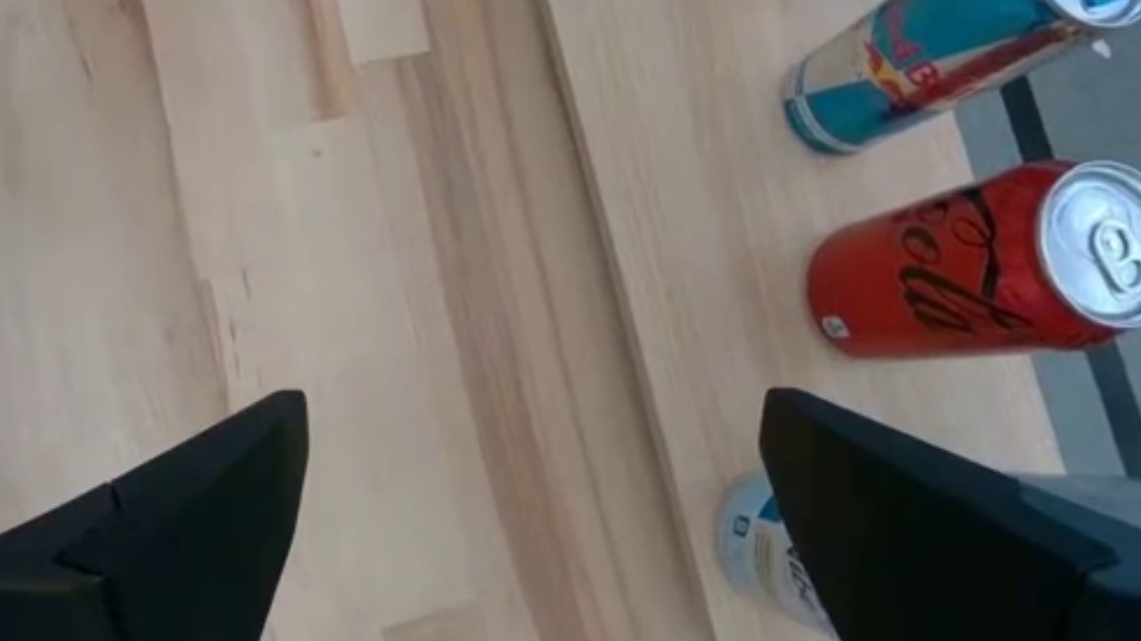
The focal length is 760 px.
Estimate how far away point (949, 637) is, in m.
0.072
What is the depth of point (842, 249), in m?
0.330
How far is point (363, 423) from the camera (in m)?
0.355
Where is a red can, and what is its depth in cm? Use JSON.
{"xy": [1032, 261], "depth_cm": 23.6}
